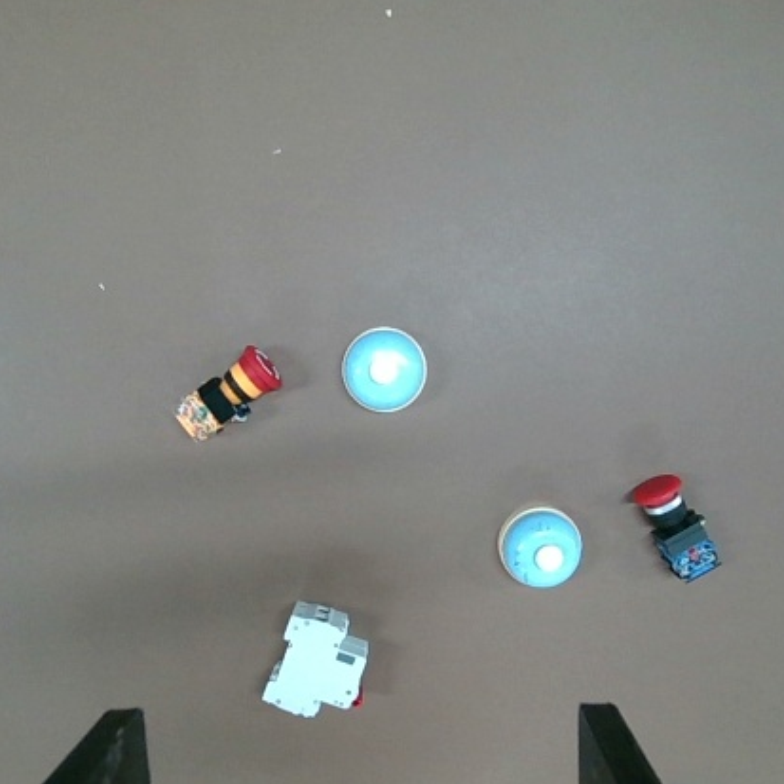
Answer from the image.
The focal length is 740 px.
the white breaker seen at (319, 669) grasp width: 0.061 m.
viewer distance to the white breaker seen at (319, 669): 0.557 m.
